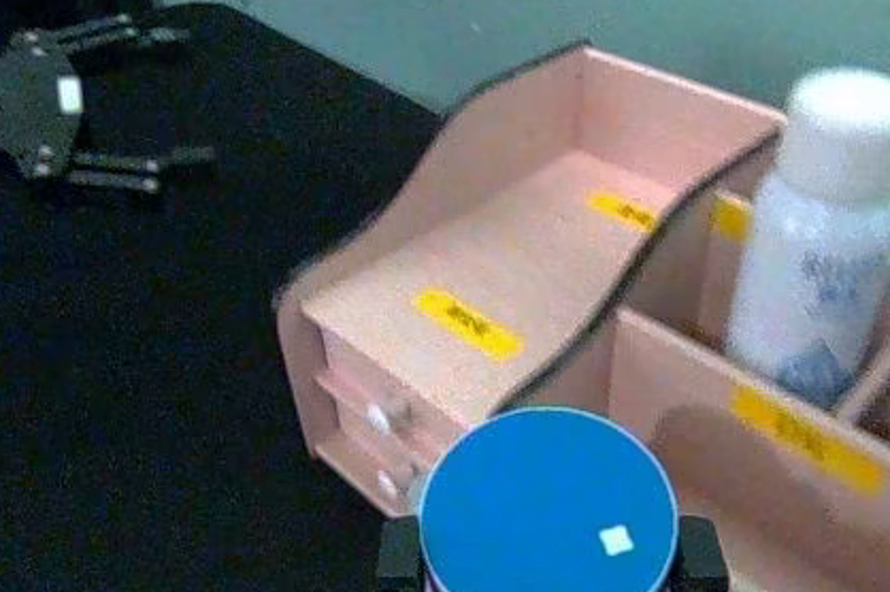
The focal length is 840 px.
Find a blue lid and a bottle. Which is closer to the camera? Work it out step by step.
Blue lid: at (546, 507), depth ≈ 14.8 cm
Bottle: at (825, 239), depth ≈ 23.6 cm
Depths: 14.8 < 23.6
Closer to the camera: blue lid
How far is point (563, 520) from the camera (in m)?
0.146
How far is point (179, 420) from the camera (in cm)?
39.7
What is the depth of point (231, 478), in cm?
36.8
